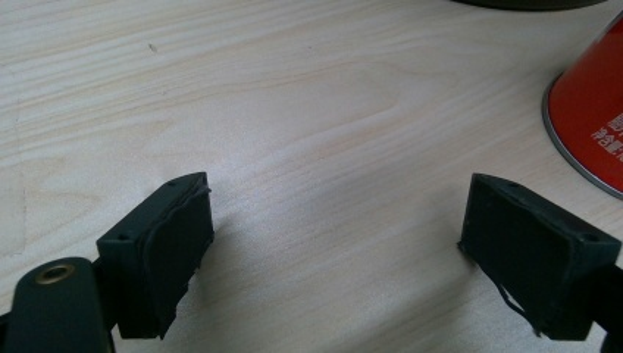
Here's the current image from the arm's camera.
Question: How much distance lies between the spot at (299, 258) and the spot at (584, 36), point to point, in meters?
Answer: 0.168 m.

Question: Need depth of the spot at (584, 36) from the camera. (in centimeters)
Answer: 14.9 cm.

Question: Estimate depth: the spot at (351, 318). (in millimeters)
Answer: 93 mm.

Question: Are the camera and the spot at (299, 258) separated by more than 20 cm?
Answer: Nope.

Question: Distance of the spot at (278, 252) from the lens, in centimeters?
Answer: 10.2 cm.

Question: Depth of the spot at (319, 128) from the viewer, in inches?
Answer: 4.9 in.

